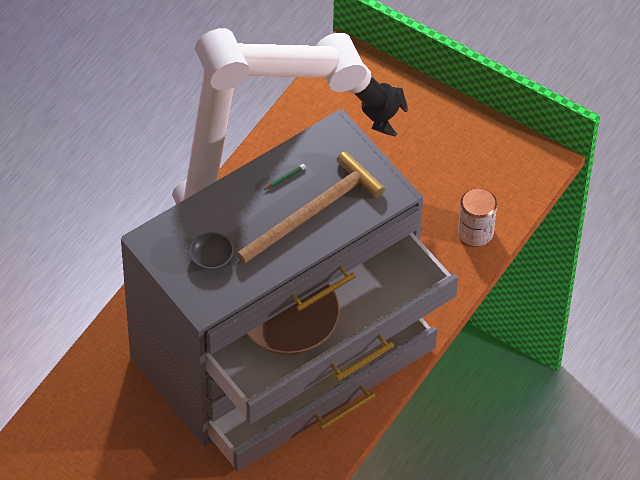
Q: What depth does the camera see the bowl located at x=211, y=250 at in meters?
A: 5.29 metres
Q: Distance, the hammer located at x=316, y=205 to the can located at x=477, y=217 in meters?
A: 0.51 metres
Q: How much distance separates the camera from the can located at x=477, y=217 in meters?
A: 5.73 metres
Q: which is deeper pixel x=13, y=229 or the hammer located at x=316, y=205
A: pixel x=13, y=229
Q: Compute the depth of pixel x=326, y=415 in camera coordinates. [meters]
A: 5.57 metres
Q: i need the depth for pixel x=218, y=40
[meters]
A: 5.32 metres
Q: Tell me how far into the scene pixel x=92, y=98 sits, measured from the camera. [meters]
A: 7.08 metres
